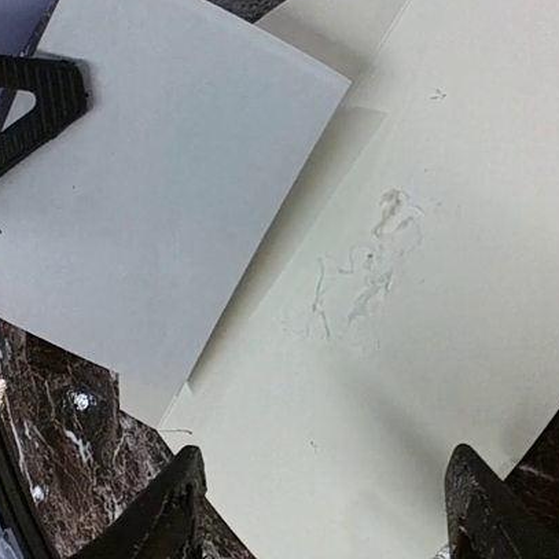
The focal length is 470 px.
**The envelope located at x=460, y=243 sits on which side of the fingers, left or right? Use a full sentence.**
The envelope located at x=460, y=243 is positioned to the gripper's right.

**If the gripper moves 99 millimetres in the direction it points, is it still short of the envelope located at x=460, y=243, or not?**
nope

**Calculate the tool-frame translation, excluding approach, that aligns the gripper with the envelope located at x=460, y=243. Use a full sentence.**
To center the envelope located at x=460, y=243 on the tool axis, the gripper moves 38 millimetres to the right and 29 millimetres up.

